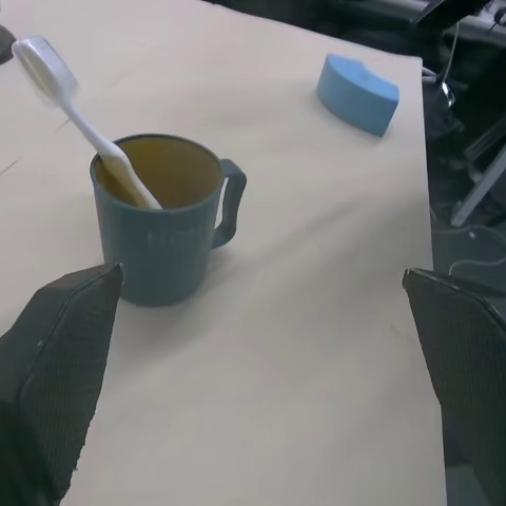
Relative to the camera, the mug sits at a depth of 24.3cm.
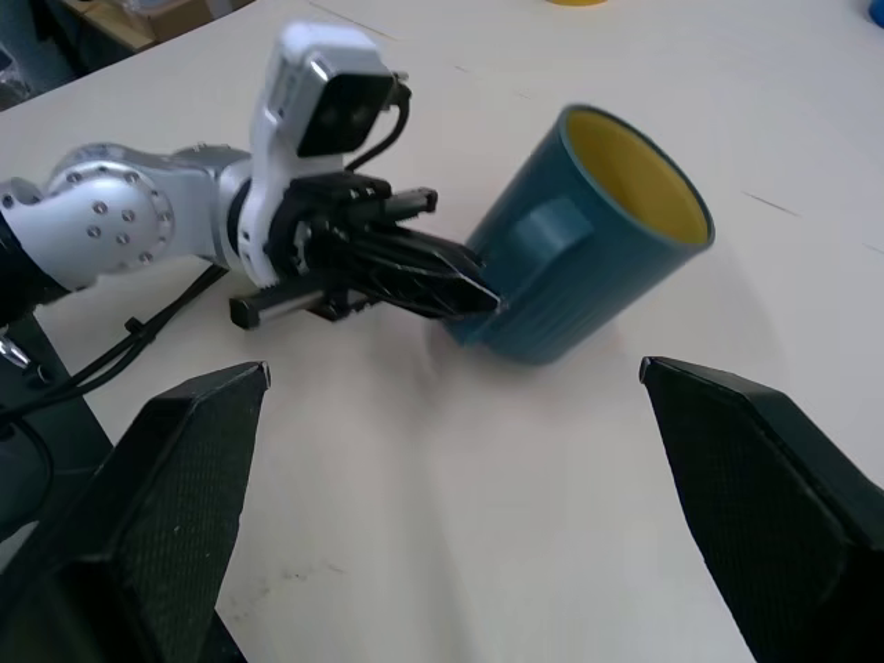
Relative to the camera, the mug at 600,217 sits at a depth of 20.1cm.
